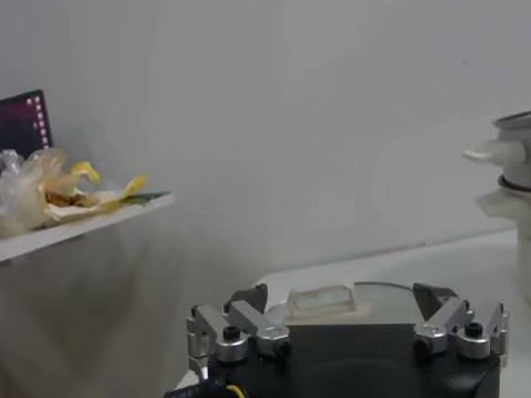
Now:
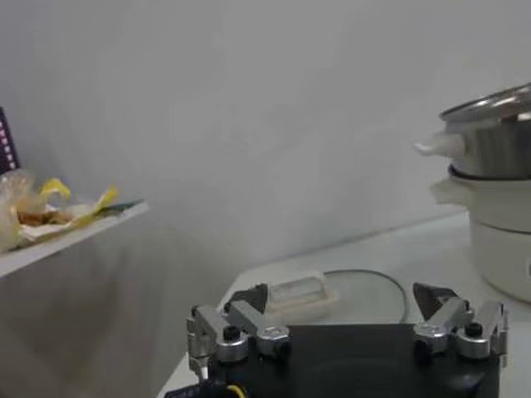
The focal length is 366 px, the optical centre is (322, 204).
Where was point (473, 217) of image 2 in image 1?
[523, 234]
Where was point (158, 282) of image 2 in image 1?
[176, 279]
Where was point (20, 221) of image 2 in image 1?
[47, 200]
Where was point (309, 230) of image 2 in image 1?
[336, 238]
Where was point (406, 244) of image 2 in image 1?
[439, 260]
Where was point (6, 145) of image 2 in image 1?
[42, 127]
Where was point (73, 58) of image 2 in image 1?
[115, 46]
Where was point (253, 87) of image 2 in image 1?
[291, 85]
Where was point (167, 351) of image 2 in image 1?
[178, 350]
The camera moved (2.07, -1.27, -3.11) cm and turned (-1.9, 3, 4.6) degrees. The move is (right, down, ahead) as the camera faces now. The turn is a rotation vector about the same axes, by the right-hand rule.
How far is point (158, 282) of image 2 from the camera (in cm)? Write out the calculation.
Match in image 1: (176, 279)
Lens distortion: small
With the camera's turn undone = (176, 279) rotated by (1.9, -3, -4.6) degrees = (161, 280)
Disparity in x = 161 - 158 = 3 px, too small to triangulate
Estimated depth ~ 85.7 cm
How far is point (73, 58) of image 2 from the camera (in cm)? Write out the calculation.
Match in image 1: (115, 46)
Lens distortion: small
With the camera's turn undone = (115, 46) rotated by (1.9, -3, -4.6) degrees = (72, 45)
Disparity in y = 45 - 58 = -13 px
Pixels from centre = 45 - 204 = -159 px
Depth = (focal length * move down - pixels from centre * move ahead) / disparity = (366 * (-1.27) - (-159) * (-3.11)) / (-13) = (-464.82 - 494.49) / (-13) = -959.31 / (-13) = 73.8 cm
